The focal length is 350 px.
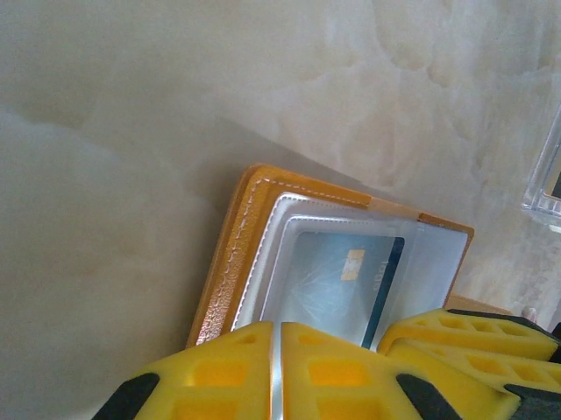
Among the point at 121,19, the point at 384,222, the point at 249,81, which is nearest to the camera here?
the point at 121,19

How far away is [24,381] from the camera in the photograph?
0.226ft

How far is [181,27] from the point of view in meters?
0.069

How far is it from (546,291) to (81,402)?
1.807 feet

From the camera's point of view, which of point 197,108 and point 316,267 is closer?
point 197,108

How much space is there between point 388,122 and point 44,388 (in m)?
0.124

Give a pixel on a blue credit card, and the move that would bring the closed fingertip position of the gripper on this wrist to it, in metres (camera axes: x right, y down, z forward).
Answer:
(337,280), offset (0.020, -0.012, 0.020)

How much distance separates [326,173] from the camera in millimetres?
110

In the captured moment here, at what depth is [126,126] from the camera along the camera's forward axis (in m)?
0.068

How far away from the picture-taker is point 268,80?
0.282 feet

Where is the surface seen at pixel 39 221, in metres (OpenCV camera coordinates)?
(-0.043, 0.002, 0.063)

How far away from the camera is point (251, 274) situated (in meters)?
0.088

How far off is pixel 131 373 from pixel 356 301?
0.077 m

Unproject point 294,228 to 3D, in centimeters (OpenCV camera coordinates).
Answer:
(0.5, 0.4, 9.5)

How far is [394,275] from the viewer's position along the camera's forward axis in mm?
138

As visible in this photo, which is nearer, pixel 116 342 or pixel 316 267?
pixel 116 342

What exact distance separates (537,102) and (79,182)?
0.868 ft

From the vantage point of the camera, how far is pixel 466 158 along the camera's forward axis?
0.571ft
